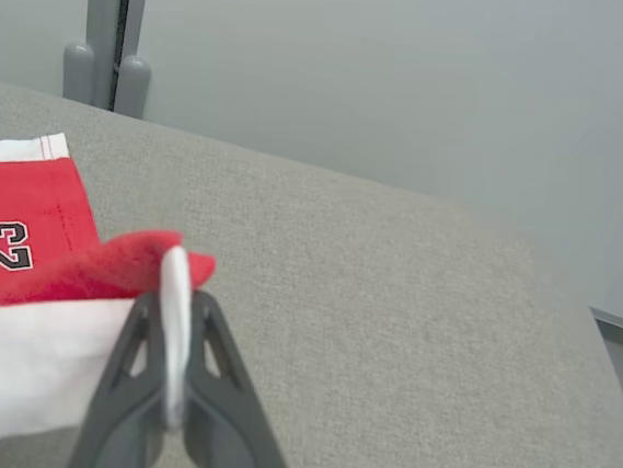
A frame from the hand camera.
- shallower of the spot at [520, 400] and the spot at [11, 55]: the spot at [520, 400]
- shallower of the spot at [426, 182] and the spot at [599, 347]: the spot at [599, 347]
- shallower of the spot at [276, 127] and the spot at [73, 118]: the spot at [73, 118]
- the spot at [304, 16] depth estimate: 60.1 cm
